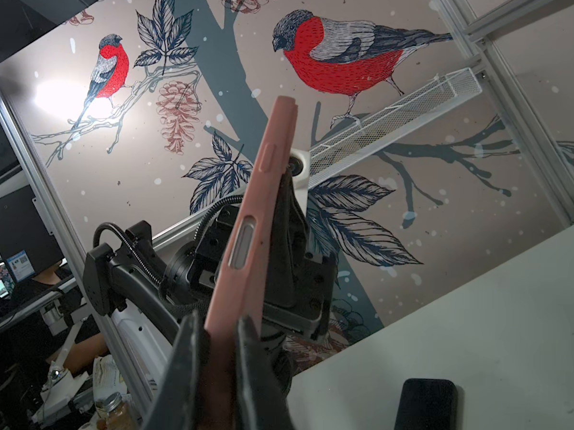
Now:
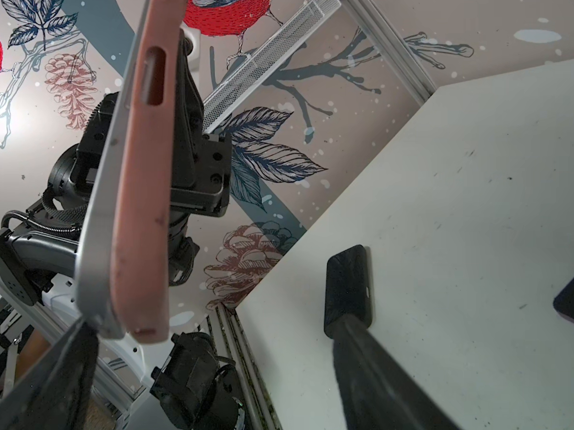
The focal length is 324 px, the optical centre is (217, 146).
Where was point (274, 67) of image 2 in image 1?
[385, 140]
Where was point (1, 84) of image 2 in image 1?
[121, 97]
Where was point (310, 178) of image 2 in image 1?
[399, 268]
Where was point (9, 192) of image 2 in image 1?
[105, 195]
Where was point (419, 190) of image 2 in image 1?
[546, 344]
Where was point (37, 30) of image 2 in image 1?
[160, 56]
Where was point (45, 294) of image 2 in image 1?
[118, 313]
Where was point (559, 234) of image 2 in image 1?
out of view
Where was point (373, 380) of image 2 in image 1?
out of view
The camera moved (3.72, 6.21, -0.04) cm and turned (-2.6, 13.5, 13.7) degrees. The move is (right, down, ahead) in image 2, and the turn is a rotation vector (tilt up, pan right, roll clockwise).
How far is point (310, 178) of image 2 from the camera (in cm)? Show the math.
Match in image 1: (399, 268)
Lens distortion: small, but non-square pixels can throw off triangulation
Depth ≈ 82.3 cm
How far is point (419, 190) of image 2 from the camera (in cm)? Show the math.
Match in image 1: (546, 344)
Lens distortion: small, but non-square pixels can throw off triangulation
Depth ≈ 57.1 cm
